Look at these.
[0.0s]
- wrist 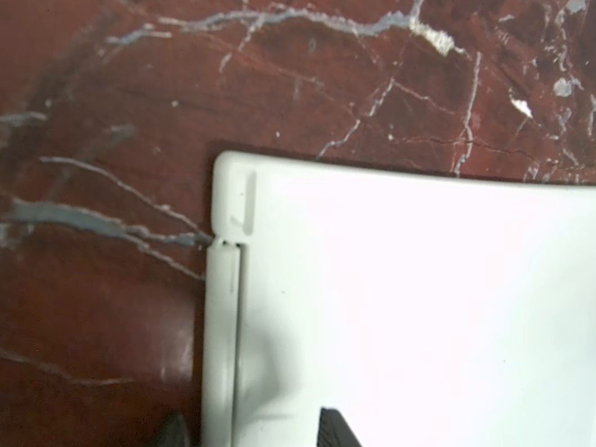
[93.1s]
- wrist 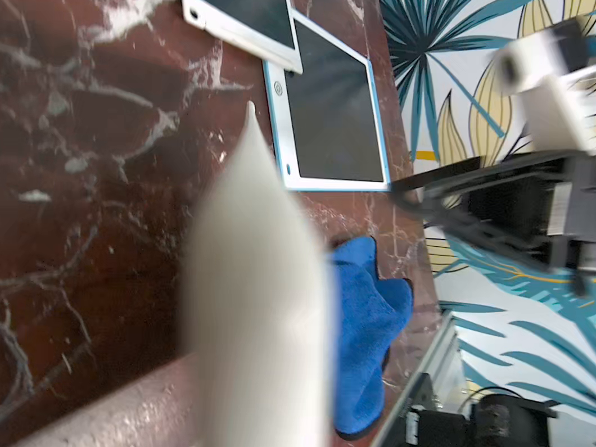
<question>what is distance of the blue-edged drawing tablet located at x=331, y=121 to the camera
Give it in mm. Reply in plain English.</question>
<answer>I'd say 458 mm.</answer>
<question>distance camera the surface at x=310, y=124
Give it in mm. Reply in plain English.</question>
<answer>The depth is 413 mm.</answer>
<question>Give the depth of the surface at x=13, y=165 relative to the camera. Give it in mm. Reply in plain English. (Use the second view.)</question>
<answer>Somewhere near 167 mm.</answer>
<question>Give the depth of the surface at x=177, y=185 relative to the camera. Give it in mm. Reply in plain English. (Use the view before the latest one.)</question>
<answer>Roughly 86 mm.</answer>
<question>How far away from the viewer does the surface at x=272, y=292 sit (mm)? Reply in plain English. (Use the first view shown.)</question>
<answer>Around 103 mm.</answer>
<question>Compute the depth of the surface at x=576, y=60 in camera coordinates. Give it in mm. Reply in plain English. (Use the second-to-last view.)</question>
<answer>The camera is 169 mm from the surface at x=576, y=60.</answer>
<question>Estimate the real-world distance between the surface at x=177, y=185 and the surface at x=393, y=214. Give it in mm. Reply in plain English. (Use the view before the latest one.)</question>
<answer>~69 mm</answer>
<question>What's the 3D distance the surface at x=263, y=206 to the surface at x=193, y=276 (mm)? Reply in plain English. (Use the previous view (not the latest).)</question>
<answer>~24 mm</answer>
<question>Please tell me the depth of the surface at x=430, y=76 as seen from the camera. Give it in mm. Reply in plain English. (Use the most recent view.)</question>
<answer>Roughly 732 mm.</answer>
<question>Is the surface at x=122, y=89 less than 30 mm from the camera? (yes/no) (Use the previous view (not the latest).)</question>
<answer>no</answer>
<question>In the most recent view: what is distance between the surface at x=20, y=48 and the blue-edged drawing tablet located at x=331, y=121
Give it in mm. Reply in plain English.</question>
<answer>About 336 mm, straight-line.</answer>
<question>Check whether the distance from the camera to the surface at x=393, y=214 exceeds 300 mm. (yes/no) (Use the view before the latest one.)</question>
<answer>no</answer>
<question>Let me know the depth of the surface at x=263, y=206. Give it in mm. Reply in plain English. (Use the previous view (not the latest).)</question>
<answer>Approximately 98 mm.</answer>
